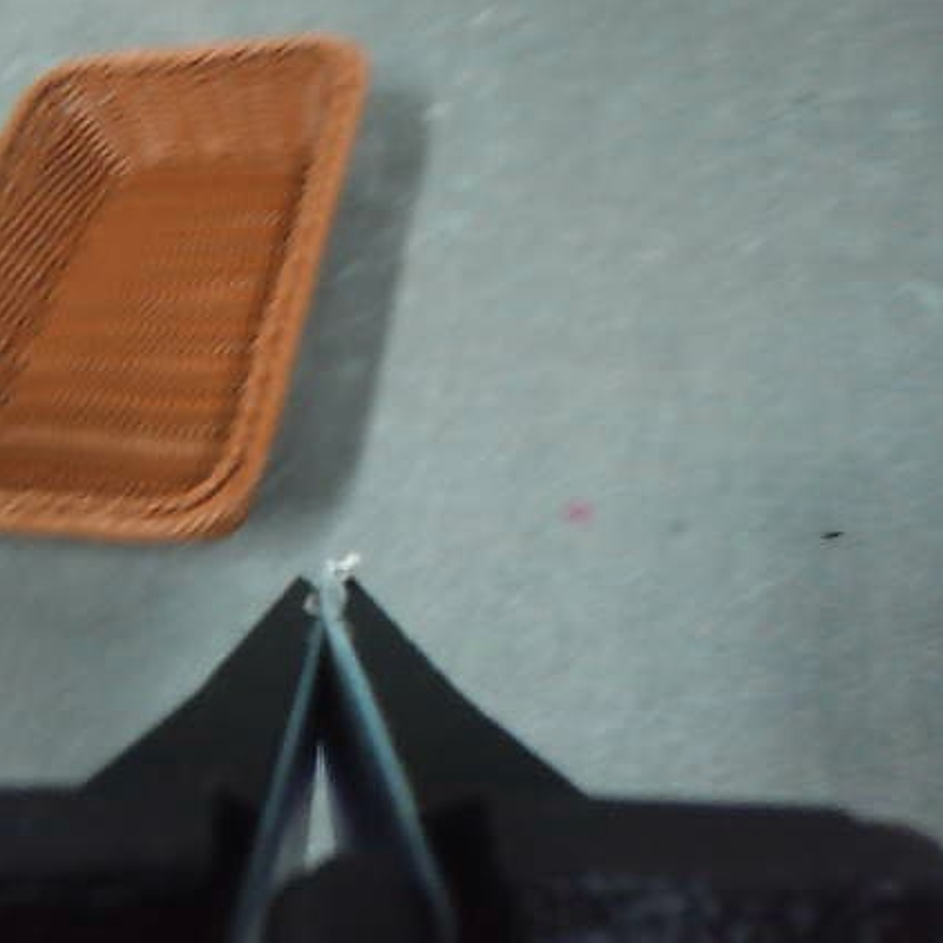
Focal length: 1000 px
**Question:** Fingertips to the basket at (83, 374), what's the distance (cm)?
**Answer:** 38 cm

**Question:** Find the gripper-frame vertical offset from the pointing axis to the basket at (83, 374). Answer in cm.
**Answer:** 9 cm down

